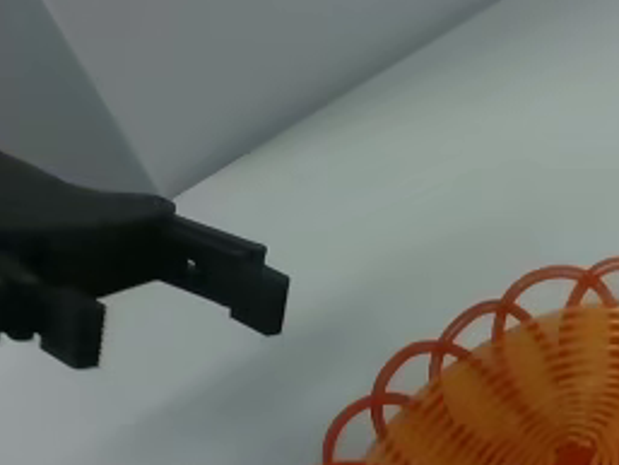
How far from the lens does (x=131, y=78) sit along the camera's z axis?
89.6cm

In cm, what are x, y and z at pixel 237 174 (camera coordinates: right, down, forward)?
(-4.5, -3.6, 91.0)

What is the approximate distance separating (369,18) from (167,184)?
6.57 inches

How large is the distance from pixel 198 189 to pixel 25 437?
0.785ft

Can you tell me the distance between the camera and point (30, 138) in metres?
1.352

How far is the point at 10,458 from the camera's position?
72.2 centimetres

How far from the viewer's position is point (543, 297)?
589 millimetres

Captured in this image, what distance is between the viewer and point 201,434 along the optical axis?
643mm

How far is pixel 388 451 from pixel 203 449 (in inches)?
6.27

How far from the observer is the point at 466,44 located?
0.908m

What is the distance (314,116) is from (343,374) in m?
0.334

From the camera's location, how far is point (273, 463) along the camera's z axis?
0.592m

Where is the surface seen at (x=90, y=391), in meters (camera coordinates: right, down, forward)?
(-0.111, 0.081, 0.744)

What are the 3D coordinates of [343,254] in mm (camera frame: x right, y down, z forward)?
(17, 11, 728)

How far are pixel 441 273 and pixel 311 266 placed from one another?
9.9 centimetres

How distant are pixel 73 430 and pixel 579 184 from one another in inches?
10.67

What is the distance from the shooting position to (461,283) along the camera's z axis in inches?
25.18

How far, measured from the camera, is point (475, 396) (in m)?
0.498
